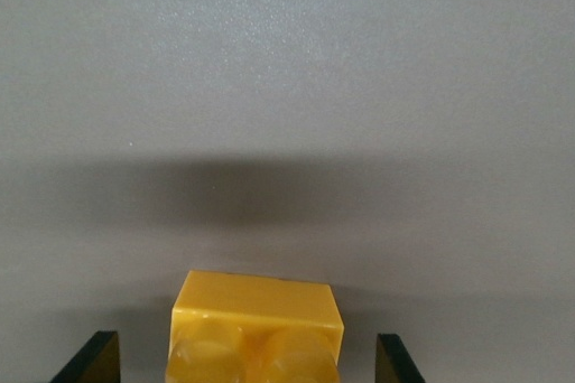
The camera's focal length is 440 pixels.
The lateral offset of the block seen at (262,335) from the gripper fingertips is 0.5 cm right.
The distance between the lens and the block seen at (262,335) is 15.5 cm.
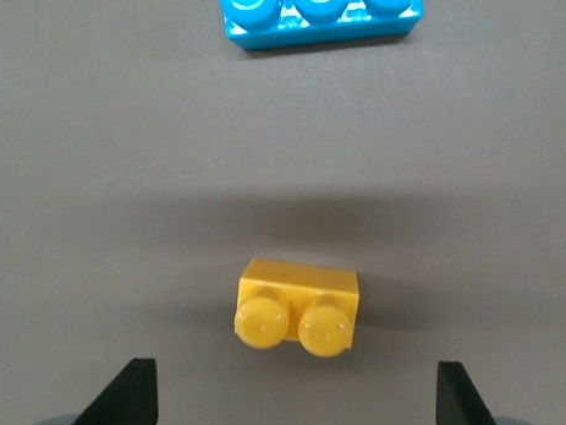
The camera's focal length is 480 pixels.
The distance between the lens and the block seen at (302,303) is 24.4 cm.
